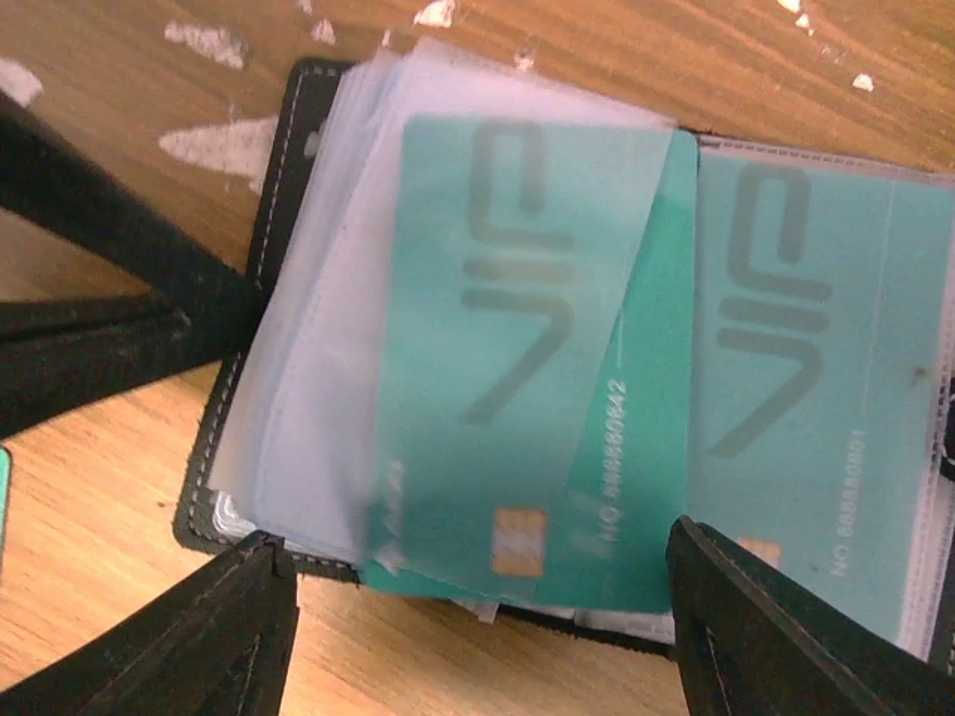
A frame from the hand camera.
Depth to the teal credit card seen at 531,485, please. I'd estimate 10.2 centimetres.
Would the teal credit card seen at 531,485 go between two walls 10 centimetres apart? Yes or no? Yes.
